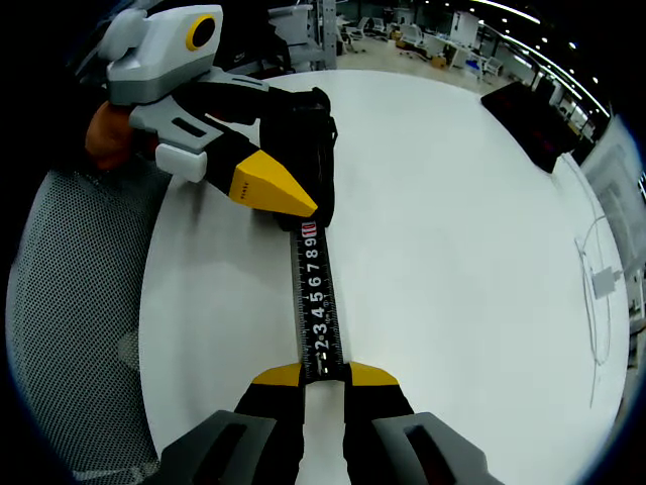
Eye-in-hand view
the depth at the blade near x=316, y=302 in inches?
4.7 inches
Okay, how far behind point x=350, y=378 does point x=446, y=211 sit in inches?
3.3 inches
Depth to point x=442, y=178, please. Give it in inches.
7.4 inches
How long would a straight line from point x=446, y=211 to the blade near x=316, y=302 be in inches?
5.7 inches
